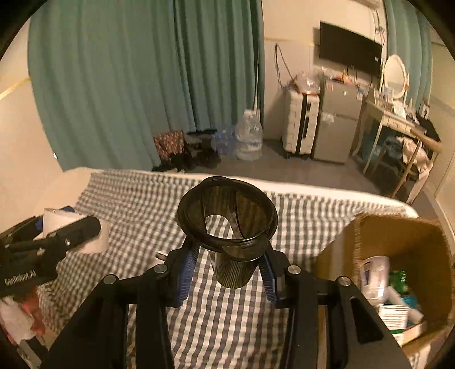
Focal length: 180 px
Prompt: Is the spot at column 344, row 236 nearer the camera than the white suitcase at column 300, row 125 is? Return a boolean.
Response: True

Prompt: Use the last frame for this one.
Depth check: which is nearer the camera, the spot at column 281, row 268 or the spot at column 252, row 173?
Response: The spot at column 281, row 268.

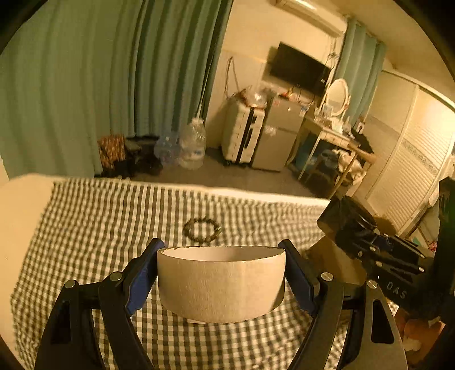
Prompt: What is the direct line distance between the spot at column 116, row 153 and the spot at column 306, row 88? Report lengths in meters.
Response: About 2.04 m.

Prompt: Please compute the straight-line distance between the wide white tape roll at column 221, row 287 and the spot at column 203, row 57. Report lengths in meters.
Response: About 1.90 m.

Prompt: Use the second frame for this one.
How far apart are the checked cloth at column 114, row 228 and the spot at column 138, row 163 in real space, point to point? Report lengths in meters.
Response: About 1.19 m.

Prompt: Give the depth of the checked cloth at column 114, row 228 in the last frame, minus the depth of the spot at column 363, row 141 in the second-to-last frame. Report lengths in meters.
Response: -1.10 m.

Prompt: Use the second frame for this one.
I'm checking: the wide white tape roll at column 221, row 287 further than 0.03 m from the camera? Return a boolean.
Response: True

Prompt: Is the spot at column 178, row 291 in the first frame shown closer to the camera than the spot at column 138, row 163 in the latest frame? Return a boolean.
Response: True

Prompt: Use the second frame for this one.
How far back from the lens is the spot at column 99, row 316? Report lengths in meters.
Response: About 0.19 m.

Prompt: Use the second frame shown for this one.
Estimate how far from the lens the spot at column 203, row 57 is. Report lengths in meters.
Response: About 1.34 m.

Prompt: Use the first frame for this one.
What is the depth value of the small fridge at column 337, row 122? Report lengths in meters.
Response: About 1.20 m.

